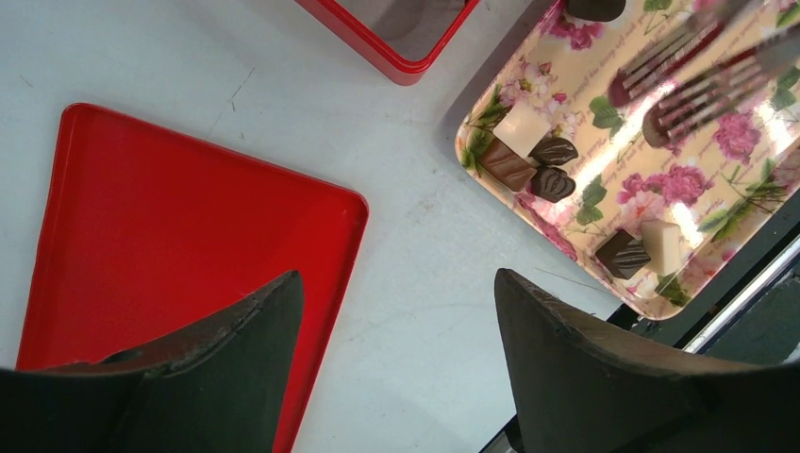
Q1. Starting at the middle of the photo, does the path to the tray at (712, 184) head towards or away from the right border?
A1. towards

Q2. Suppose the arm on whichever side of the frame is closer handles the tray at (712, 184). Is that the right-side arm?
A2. yes

